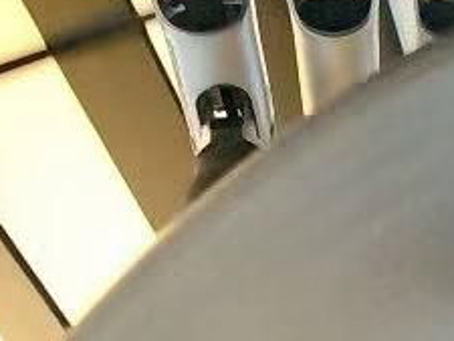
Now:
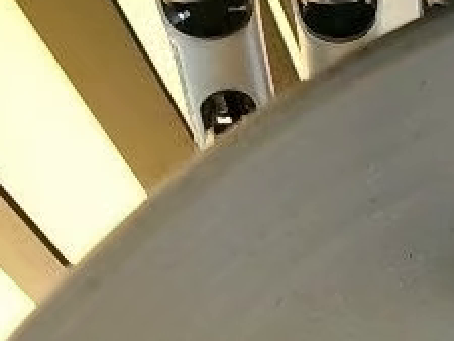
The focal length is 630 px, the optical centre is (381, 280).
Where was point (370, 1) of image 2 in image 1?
on the gripper
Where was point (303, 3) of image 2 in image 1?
on the gripper
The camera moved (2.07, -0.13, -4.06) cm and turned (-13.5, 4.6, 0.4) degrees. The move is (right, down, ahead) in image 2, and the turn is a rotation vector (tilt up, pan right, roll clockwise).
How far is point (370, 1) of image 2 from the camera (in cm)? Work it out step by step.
Match in image 1: it moves with the camera, so can't triangulate
Estimated depth ≈ 12.3 cm
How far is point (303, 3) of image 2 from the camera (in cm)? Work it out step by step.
Match in image 1: it moves with the camera, so can't triangulate
Estimated depth ≈ 12.3 cm
